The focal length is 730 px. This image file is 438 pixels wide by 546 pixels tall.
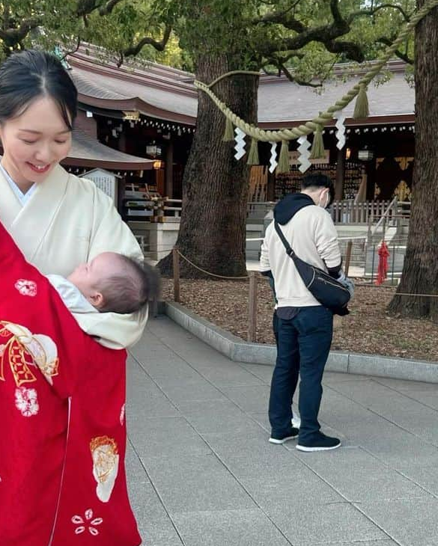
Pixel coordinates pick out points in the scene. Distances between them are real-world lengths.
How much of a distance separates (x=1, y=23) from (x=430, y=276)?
23.5 feet

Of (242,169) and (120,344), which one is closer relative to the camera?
(120,344)

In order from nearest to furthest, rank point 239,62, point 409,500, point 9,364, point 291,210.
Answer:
point 9,364 → point 409,500 → point 291,210 → point 239,62

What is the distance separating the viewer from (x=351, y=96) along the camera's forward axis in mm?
6951

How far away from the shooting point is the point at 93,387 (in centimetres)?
160

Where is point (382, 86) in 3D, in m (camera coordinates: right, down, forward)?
(5.39, -6.10, 25.25)

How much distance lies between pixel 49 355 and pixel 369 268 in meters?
15.3

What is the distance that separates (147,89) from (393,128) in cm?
830

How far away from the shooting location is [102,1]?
11.4 metres

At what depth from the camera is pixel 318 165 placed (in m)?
24.3

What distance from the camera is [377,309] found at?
9548mm

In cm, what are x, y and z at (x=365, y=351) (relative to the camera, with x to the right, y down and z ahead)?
(141, 77, 703)

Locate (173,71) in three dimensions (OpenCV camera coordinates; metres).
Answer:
(-1.71, -7.38, 28.01)

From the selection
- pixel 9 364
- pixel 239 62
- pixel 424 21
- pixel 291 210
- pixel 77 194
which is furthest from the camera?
pixel 239 62

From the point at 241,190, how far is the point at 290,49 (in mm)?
2899

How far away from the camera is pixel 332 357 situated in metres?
6.74

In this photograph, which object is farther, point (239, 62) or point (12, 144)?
point (239, 62)

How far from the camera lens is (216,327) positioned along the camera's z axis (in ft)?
26.9

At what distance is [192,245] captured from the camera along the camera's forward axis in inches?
500

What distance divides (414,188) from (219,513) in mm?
5783

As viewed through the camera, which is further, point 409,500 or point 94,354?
point 409,500

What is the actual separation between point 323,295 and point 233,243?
27.8 ft

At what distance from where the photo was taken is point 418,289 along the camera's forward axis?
27.7 ft
